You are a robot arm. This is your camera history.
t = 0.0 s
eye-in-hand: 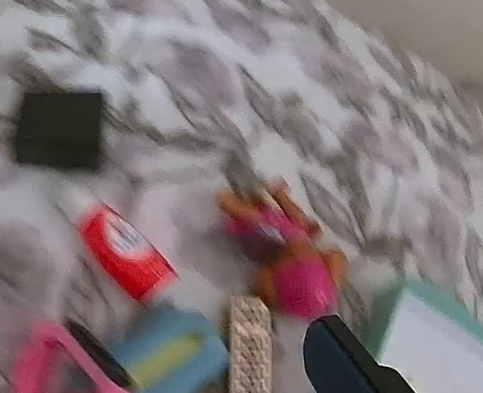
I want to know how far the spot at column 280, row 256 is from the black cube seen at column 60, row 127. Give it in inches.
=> 5.4 inches
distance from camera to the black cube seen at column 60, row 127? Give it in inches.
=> 8.6 inches
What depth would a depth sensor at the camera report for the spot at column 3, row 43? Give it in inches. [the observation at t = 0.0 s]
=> 10.4 inches
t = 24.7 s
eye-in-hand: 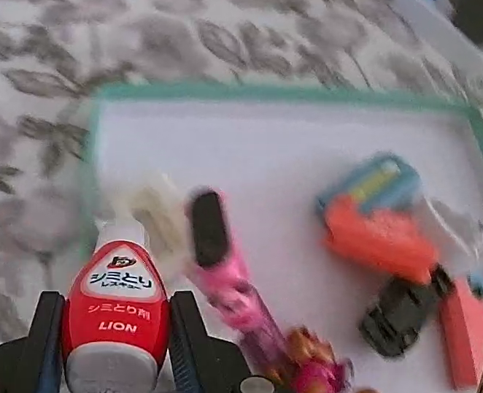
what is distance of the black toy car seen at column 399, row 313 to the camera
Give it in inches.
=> 9.2 inches
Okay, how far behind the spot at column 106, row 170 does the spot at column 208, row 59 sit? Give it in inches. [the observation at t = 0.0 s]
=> 2.7 inches
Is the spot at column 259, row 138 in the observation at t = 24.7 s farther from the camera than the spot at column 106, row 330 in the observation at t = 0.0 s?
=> Yes
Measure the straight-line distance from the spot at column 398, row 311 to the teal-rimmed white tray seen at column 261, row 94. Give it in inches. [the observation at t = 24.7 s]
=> 6.3 inches
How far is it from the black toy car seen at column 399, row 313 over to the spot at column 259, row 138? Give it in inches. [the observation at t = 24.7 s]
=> 5.7 inches
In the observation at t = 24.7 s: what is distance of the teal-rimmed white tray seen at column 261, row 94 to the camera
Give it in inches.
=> 11.5 inches
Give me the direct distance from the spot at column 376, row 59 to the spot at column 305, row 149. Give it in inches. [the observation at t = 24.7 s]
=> 5.3 inches
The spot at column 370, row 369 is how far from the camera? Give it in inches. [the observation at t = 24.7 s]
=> 9.6 inches
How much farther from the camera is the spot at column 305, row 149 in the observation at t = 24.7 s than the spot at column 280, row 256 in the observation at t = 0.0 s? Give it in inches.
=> 2.4 inches
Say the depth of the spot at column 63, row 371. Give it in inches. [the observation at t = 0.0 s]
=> 7.4 inches
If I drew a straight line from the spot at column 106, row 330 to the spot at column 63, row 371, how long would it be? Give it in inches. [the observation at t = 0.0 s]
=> 1.2 inches
